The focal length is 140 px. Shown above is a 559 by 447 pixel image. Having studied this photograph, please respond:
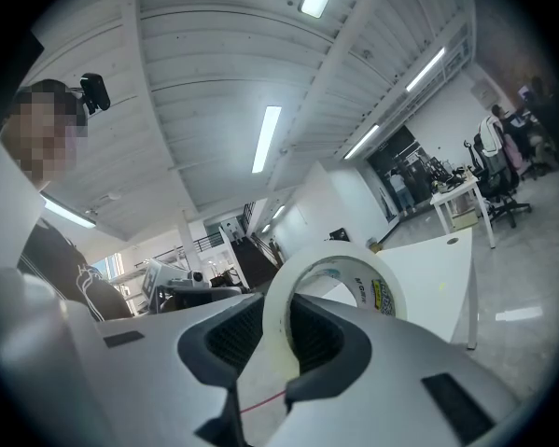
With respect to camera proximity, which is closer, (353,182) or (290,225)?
(353,182)

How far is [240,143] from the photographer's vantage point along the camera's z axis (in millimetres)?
1918

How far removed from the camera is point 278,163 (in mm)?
2786

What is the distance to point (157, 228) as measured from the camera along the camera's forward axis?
2.483m

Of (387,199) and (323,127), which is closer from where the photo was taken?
(323,127)

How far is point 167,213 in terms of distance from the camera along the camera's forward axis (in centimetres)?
245.3

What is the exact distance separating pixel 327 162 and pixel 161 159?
3.528 metres

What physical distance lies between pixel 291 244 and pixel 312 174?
2.762 m

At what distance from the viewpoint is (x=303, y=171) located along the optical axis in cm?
370.2

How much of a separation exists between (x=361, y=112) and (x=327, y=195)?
2.102 meters

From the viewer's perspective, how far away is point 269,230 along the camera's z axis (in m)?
5.537

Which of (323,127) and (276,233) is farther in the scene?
(276,233)

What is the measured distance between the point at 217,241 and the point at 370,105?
7.366 metres

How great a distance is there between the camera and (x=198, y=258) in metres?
2.576

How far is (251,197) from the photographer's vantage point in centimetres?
337.7

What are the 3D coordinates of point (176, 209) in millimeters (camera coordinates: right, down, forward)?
(-2122, -294, 2540)

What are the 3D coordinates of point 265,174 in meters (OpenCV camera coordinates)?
(-0.312, -1.101, 3.029)
